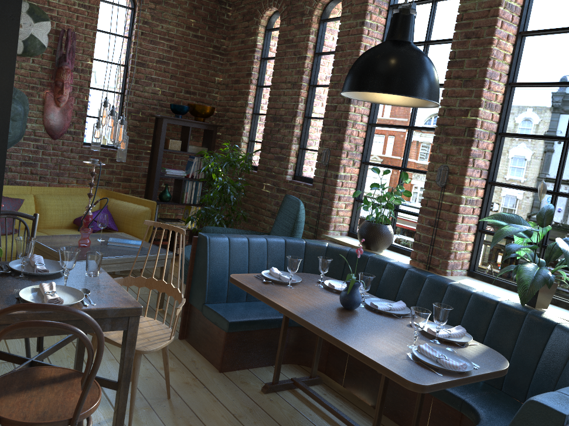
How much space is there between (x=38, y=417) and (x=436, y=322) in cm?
189

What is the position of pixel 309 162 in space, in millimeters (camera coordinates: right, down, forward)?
(237, -491, 5076)

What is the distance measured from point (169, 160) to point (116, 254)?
7.62 ft

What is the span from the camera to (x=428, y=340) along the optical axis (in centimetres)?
275

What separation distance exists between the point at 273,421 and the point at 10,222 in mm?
3005

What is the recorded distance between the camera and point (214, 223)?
504 cm

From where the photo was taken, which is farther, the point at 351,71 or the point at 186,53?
the point at 186,53

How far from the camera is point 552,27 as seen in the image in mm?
3462

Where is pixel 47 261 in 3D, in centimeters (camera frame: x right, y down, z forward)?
(-125, 26, 265)

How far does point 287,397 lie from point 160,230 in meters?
3.41

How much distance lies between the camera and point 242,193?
5.31 metres

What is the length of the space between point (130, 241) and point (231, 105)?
236 cm

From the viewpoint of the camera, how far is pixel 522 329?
3038 mm

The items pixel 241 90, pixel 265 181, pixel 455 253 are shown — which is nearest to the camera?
pixel 455 253

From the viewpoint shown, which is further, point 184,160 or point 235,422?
point 184,160

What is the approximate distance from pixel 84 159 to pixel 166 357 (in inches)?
130

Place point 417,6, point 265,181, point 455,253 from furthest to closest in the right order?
1. point 265,181
2. point 417,6
3. point 455,253

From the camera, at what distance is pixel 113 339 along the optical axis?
8.42ft

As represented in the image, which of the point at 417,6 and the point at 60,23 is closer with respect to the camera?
the point at 417,6

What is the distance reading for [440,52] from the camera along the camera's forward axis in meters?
4.12

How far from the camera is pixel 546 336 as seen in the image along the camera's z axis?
2.93m

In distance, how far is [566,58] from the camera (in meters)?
3.39

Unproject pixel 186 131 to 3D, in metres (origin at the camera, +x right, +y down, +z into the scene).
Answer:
(-1.13, -0.93, 5.84)
